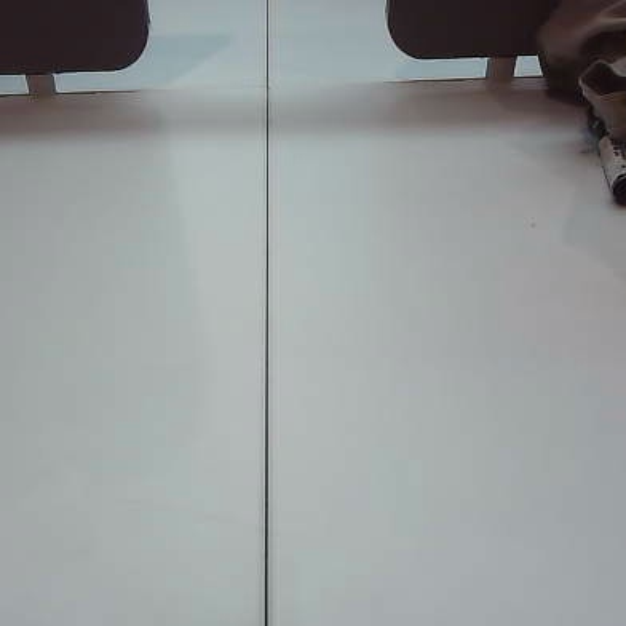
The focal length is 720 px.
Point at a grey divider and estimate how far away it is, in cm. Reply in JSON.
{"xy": [428, 27], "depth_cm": 60.7}
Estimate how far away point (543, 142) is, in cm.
52.5
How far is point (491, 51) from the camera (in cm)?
61.6
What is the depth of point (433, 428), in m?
0.292
